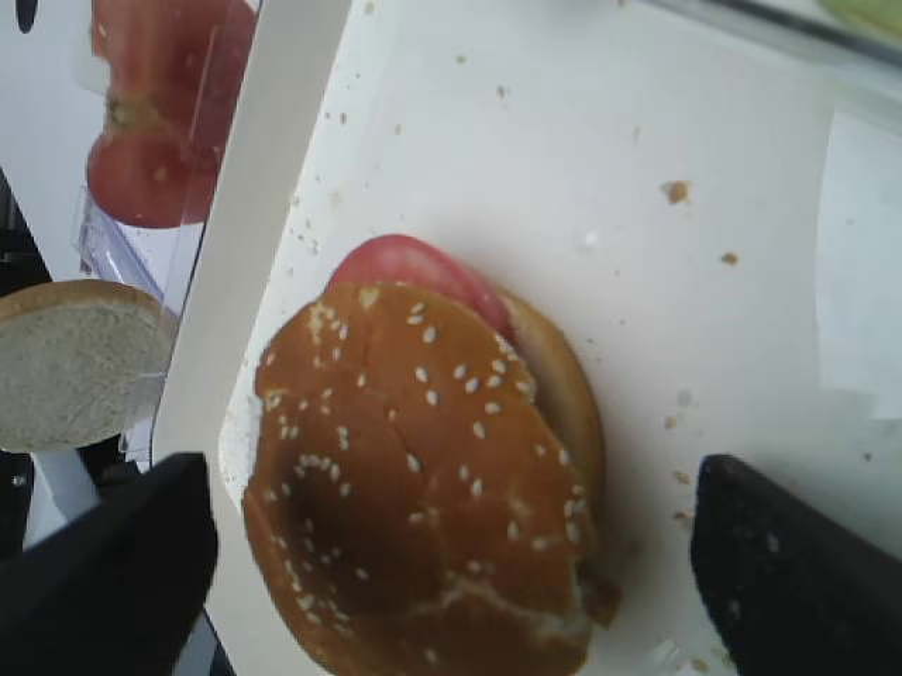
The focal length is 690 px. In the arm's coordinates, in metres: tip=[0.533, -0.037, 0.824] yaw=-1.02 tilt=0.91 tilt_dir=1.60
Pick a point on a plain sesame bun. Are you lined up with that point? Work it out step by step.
Plain sesame bun: pixel (417, 513)
Where the gripper would land if it went straight down: (453, 506)
Gap right in the image ≈ -0.003 m
Gap up in the image ≈ -0.001 m
Image right, in the arm's axes = (cos(yaw), sin(yaw)) = (cos(-1.02), sin(-1.02)) = (0.523, -0.852)
Image up, in the arm's axes = (-sin(yaw), cos(yaw)) = (0.852, 0.523)
Move = gap right · image right + gap up · image up = -0.003 · (0.523, -0.852) + (-0.001) · (0.852, 0.523) = (-0.002, 0.002) m
Goal = tip + move = (0.533, -0.037) + (-0.002, 0.002) = (0.531, -0.035) m
Distance to move = √((-0.002)² + 0.002²) = 0.003 m
Lined up (within 0.02 m)? 0.003 < 0.02, so yes
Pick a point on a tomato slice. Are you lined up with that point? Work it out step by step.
Tomato slice: pixel (392, 257)
Where the gripper would land if it went straight down: (453, 506)
Gap right in the image ≈ -0.040 m
Gap up in the image ≈ 0.048 m
Image right, in the arm's axes = (cos(yaw), sin(yaw)) = (cos(-1.02), sin(-1.02)) = (0.523, -0.852)
Image up, in the arm's axes = (-sin(yaw), cos(yaw)) = (0.852, 0.523)
Move = gap right · image right + gap up · image up = -0.040 · (0.523, -0.852) + 0.048 · (0.852, 0.523) = (0.020, 0.059) m
Goal = tip + move = (0.533, -0.037) + (0.020, 0.059) = (0.553, 0.022) m
Distance to move = √(0.020² + 0.059²) = 0.062 m
Lined up (within 0.02 m)? 0.062 ≥ 0.02, so no
